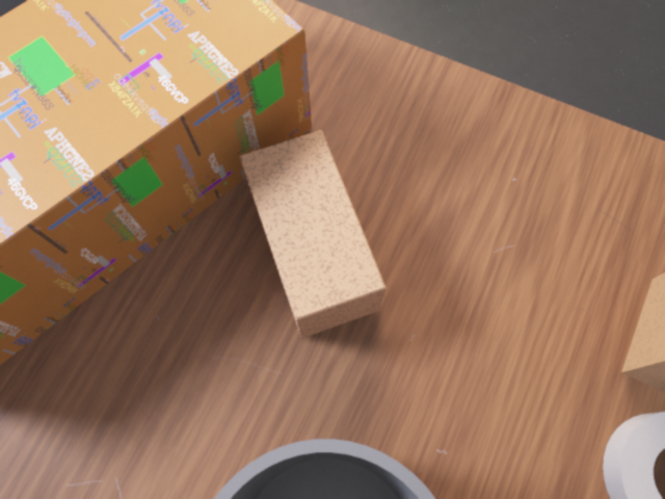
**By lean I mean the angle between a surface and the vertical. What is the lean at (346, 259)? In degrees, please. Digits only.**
90

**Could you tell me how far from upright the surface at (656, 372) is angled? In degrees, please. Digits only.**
0

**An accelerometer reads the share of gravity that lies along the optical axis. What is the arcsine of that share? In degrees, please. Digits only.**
71

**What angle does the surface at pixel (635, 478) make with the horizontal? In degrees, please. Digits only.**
0

